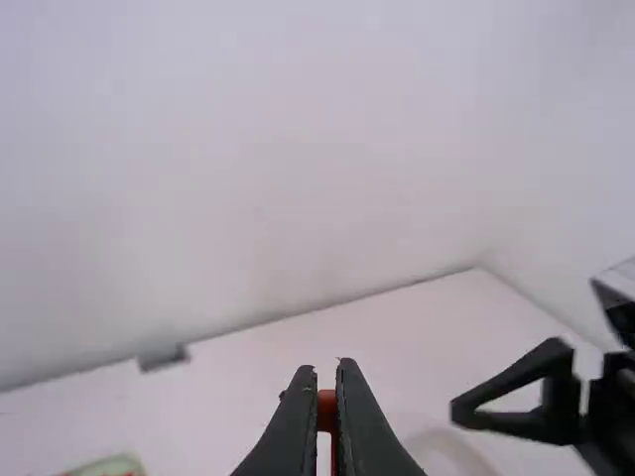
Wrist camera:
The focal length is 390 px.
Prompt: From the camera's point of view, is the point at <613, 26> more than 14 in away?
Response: Yes

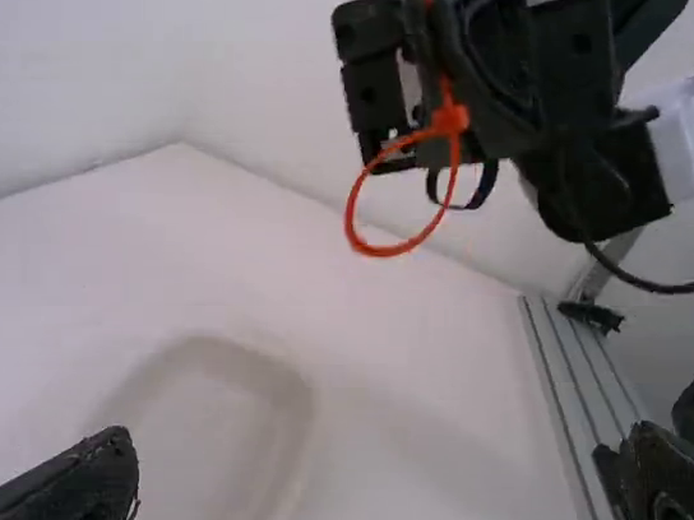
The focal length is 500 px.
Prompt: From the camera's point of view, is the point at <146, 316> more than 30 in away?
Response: No

